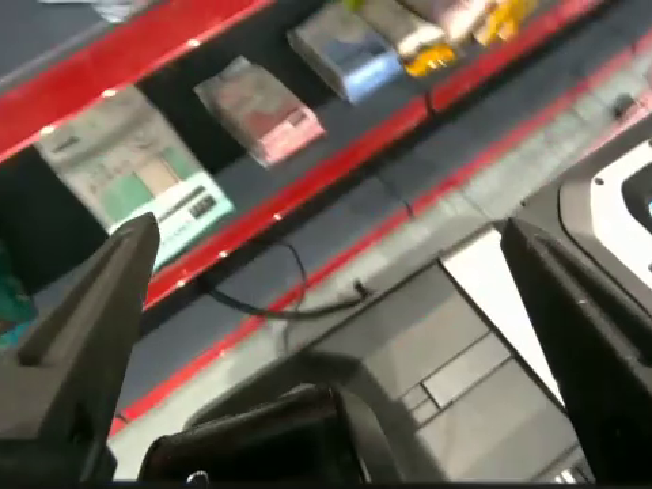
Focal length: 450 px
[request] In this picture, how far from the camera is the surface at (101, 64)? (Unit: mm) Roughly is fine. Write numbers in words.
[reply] three hundred fifty-six millimetres
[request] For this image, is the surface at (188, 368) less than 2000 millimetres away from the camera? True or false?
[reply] true
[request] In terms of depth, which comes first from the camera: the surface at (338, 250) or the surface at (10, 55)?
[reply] the surface at (10, 55)
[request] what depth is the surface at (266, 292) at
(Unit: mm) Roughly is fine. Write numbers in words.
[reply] one thousand one hundred four millimetres
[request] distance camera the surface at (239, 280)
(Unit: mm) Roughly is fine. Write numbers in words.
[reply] one thousand one hundred four millimetres
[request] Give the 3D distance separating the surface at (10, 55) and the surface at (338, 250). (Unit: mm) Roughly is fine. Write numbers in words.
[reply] eight hundred seventy-one millimetres
